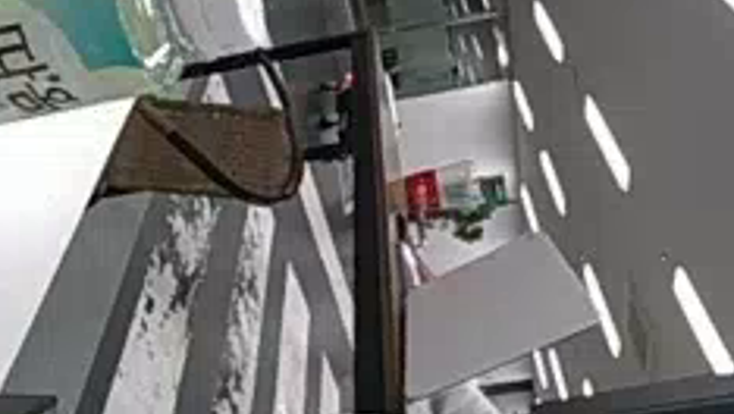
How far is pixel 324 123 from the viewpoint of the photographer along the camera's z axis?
709.5 cm

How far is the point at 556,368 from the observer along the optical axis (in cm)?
699.8

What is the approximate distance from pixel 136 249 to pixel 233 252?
1.039 metres

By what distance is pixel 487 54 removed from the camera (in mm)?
9373

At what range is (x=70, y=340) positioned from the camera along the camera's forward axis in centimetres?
187.8

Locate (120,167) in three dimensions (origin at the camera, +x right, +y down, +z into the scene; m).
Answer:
(-0.491, -0.079, 1.354)

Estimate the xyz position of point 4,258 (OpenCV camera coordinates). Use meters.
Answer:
(-0.200, 0.028, 0.375)

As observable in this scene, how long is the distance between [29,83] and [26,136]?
21.6cm

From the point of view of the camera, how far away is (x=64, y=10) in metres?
0.203

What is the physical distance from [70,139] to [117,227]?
193.0 centimetres

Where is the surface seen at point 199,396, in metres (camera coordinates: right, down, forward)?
(-0.654, 0.738, 2.675)

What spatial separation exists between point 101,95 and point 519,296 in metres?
0.784

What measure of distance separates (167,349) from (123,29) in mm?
2433

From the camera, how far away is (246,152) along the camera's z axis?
4.705 ft

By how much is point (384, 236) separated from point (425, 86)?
862.1 cm

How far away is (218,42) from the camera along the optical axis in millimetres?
220

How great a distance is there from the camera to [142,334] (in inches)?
91.32

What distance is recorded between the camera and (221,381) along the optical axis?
2.929 m
